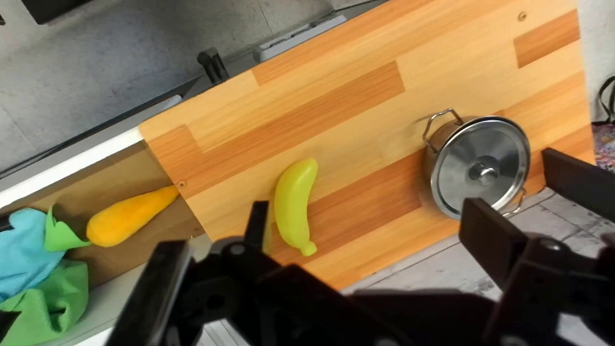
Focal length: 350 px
What's the camera's distance to the spot at (x=477, y=325)?
Answer:
Somewhere near 8.6 centimetres.
Determine the distance from the spot at (x=325, y=24) to the spot at (x=574, y=309).
Answer:
Just about 34.4 centimetres.
What's the camera depth reading for the spot at (x=506, y=101)?
Answer:
32.9 centimetres, roughly.
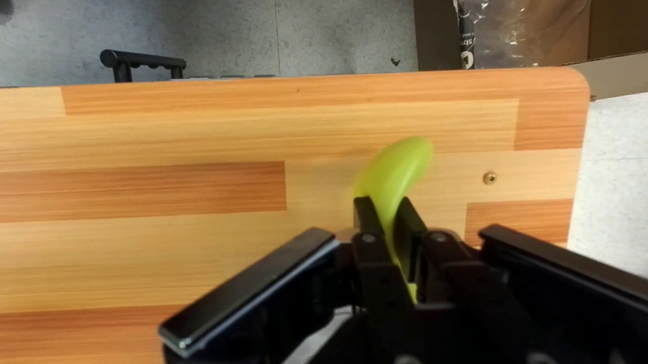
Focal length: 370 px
What's the camera's distance to the spot at (x=181, y=327)?
Answer:
Somewhere near 8.5 centimetres.
Determine the distance from the spot at (x=203, y=88) to the spot at (x=181, y=327).
Answer:
Just about 14.7 centimetres.
What's the camera depth reading for the spot at (x=511, y=216)?
Answer:
22.1 centimetres, roughly.
